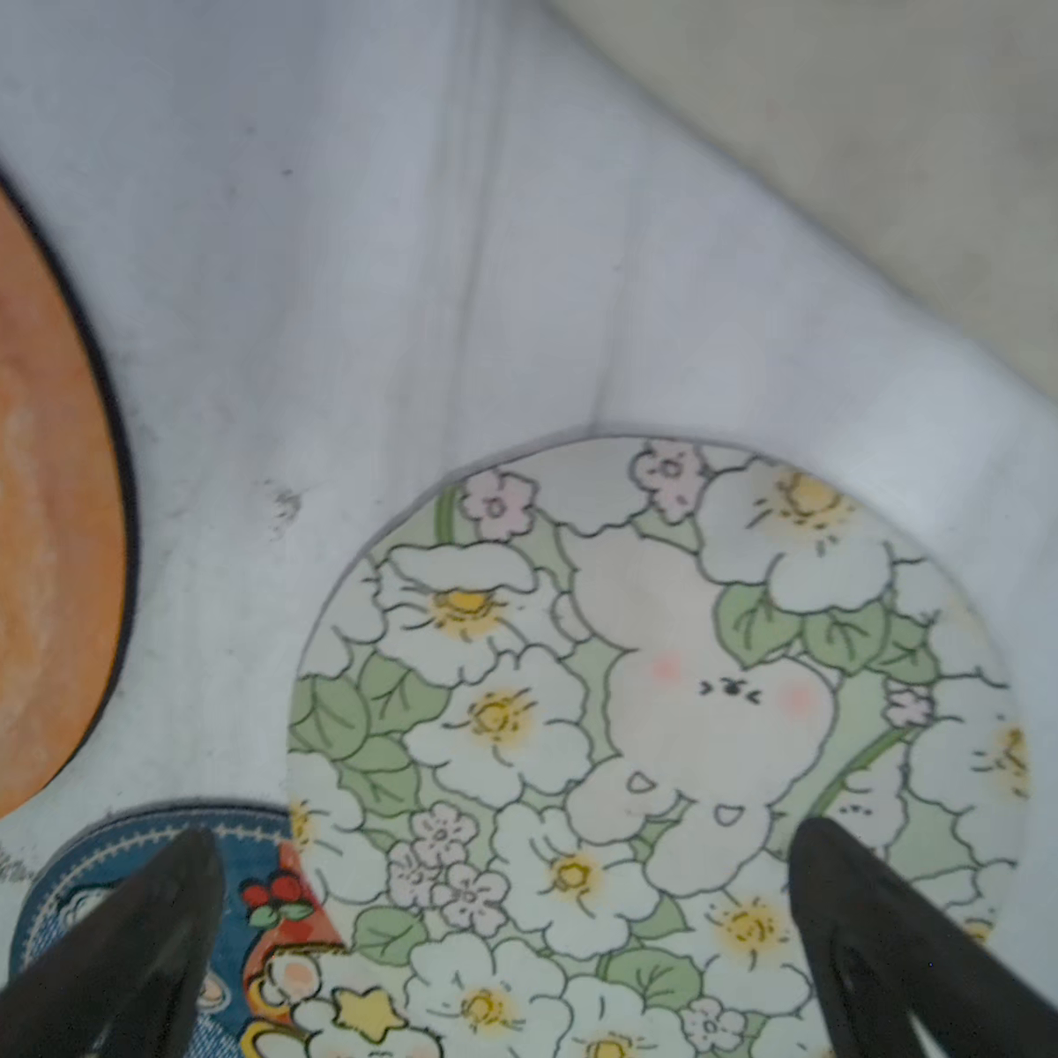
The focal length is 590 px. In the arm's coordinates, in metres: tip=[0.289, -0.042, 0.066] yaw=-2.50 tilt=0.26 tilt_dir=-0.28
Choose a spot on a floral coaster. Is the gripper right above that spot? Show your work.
Floral coaster: pixel (644, 655)
Going straight down, the gripper lands at: (541, 673)
Error right in the picture ≈ 0.025 m
Error up in the picture ≈ 0.006 m
Picture right, in the arm's axes = (cos(yaw), sin(yaw)) = (cos(-2.50), sin(-2.50)) = (-0.801, -0.598)
Picture up, in the arm's axes = (-sin(yaw), cos(yaw)) = (0.598, -0.801)
Move = error right * picture right + error up * picture up = 0.025 * (-0.801, -0.598) + 0.006 * (0.598, -0.801) = (-0.016, -0.020) m
Target = tip + move = (0.289, -0.042) + (-0.016, -0.020) = (0.273, -0.062) m
Distance to move = sqrt((-0.016)^2 + (-0.020)^2) = 0.026 m
Lined up (within 0.02 m)? 0.026 >= 0.02, so no
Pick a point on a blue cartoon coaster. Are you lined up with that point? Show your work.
Blue cartoon coaster: pixel (273, 920)
Going straight down, the gripper lands at: (541, 673)
Error right in the picture ≈ -0.080 m
Error up in the picture ≈ -0.084 m
Picture right, in the arm's axes = (cos(yaw), sin(yaw)) = (cos(-2.50), sin(-2.50)) = (-0.801, -0.598)
Picture up, in the arm's axes = (-sin(yaw), cos(yaw)) = (0.598, -0.801)
Move = error right * picture right + error up * picture up = -0.080 * (-0.801, -0.598) + (-0.084) * (0.598, -0.801) = (0.014, 0.115) m
Target = tip + move = (0.289, -0.042) + (0.014, 0.115) = (0.303, 0.073) m
Distance to move = sqrt(0.014^2 + 0.115^2) = 0.116 m
Lined up (within 0.02 m)? 0.116 >= 0.02, so no
